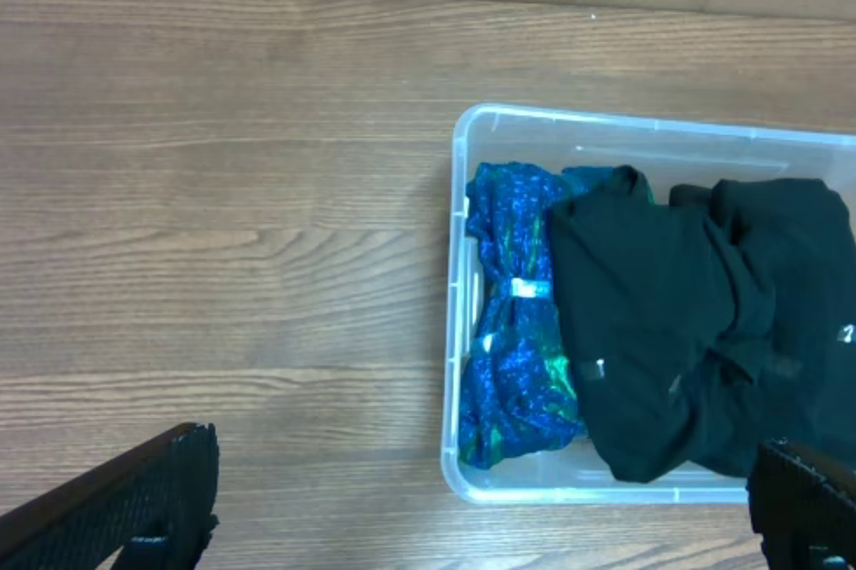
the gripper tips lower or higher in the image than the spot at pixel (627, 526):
higher
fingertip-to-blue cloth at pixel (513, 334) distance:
301 mm
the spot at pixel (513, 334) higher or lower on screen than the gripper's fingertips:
higher
